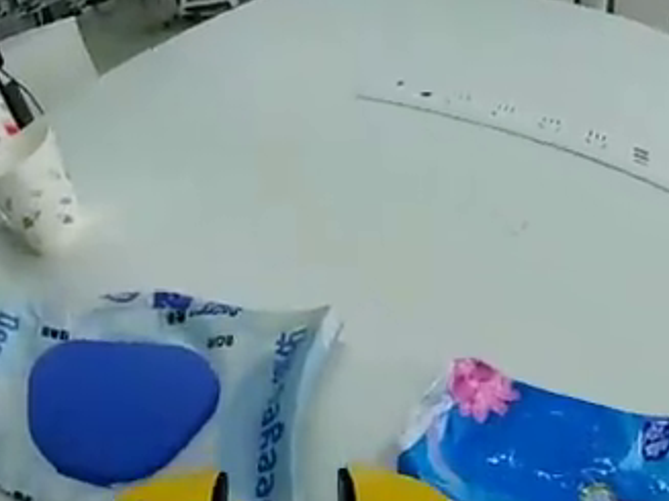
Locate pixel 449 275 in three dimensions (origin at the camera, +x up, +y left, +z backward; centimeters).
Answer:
(-1.2, -5.9, -21.8)

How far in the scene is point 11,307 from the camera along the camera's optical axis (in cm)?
20.3

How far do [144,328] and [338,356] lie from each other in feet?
0.323

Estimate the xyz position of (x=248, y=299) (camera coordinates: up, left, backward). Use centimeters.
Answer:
(-2.5, 4.4, -22.0)

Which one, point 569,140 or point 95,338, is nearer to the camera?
point 95,338

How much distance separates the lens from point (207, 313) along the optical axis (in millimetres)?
202

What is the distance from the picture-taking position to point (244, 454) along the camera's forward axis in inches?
5.73

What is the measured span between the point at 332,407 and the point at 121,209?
8.66 inches

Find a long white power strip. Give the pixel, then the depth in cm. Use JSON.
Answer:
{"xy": [516, 123], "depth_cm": 32.0}

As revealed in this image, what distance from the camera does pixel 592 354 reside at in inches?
6.89

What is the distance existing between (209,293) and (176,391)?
0.217 feet

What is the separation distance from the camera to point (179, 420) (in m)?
0.161

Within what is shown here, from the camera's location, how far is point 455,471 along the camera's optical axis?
0.142 metres

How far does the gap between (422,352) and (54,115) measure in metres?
0.568

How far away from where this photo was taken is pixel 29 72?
1399mm

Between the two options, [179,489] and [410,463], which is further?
[410,463]

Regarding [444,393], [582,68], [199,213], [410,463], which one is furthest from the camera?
[582,68]

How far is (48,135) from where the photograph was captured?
22.9 centimetres
